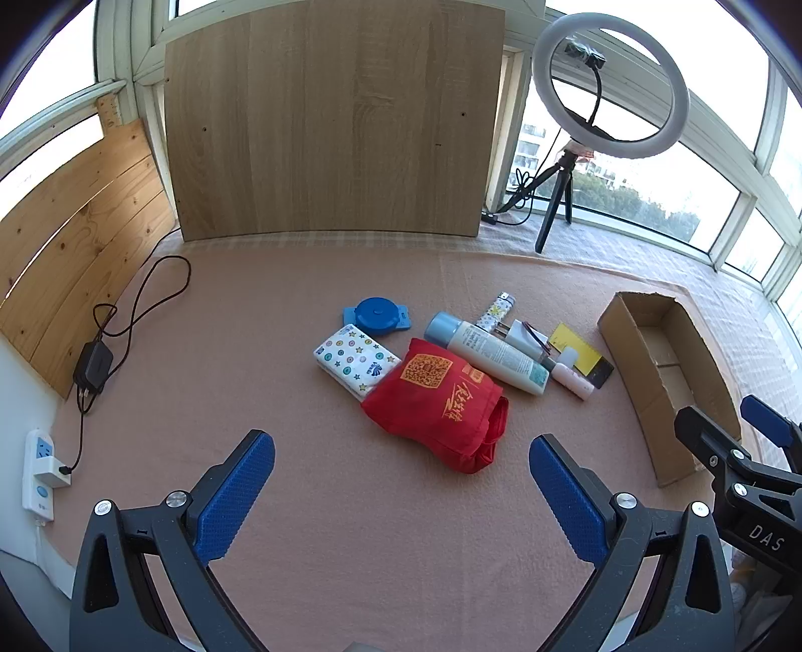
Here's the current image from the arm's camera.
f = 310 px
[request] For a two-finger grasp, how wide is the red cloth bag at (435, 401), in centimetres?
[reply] 11.7 cm
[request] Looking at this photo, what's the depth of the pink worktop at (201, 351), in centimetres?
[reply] 31.9 cm
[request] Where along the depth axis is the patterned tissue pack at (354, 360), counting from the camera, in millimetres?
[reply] 294 mm
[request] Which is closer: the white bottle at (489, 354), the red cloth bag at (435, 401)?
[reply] The red cloth bag
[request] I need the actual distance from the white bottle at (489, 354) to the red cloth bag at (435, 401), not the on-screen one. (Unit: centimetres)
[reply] 9.4 cm
